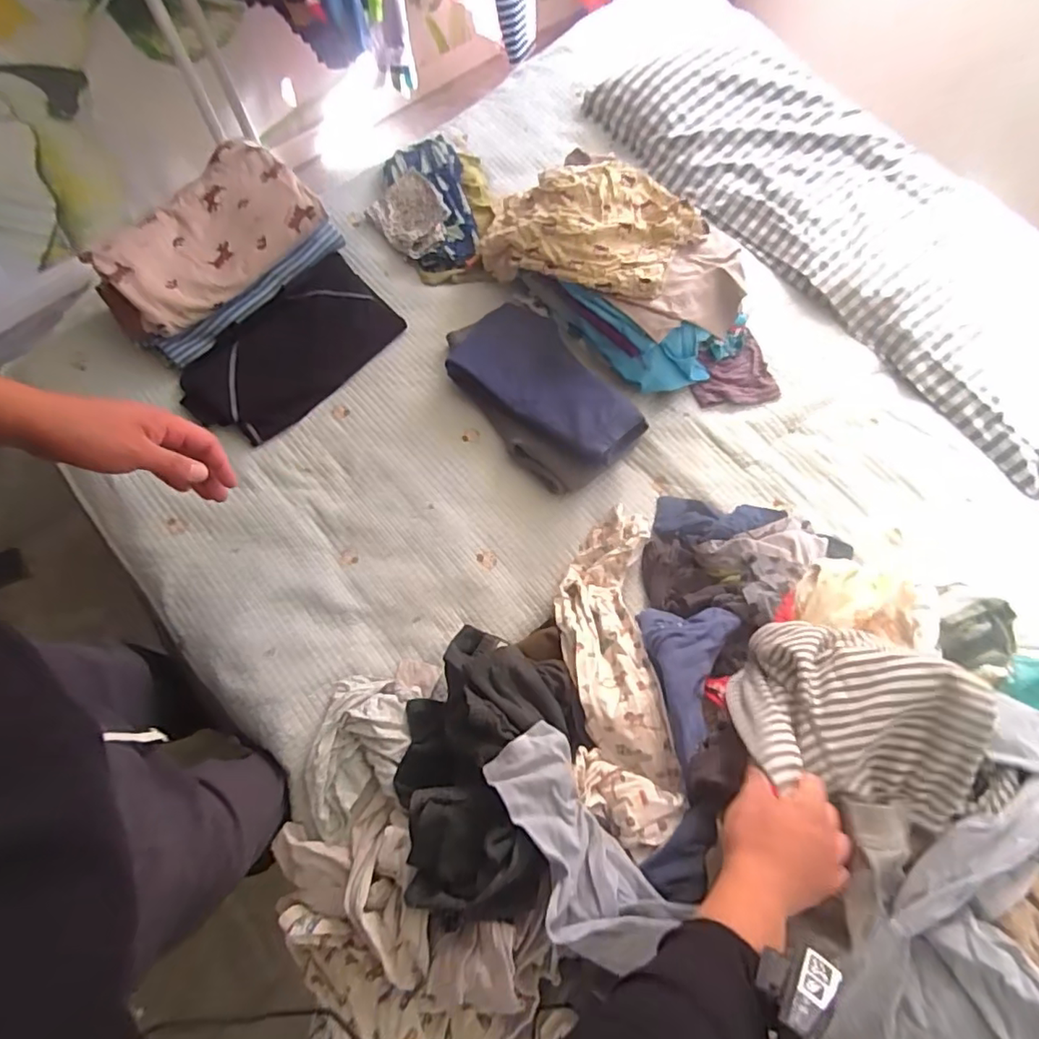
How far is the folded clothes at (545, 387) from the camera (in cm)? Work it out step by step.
Edges: (468, 326), (608, 469)
True size ≈ 35.1 cm
Apparent size = sqrt((608 - 468)^2 + (469 - 326)^2) = 200 px
Focal length ≈ 580 px
Distance = focal length * true size / apparent size = 580 * 35.1 / 200 = 101.8 cm
